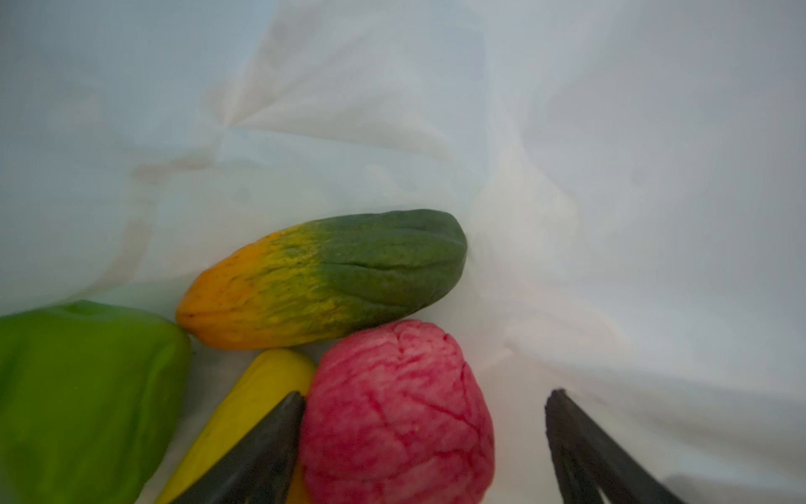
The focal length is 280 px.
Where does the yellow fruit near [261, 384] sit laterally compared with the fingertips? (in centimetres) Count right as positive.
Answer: -6.0
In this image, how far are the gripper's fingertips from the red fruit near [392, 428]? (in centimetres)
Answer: 1.6
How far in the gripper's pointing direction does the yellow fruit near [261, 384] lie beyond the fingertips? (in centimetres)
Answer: 1.1
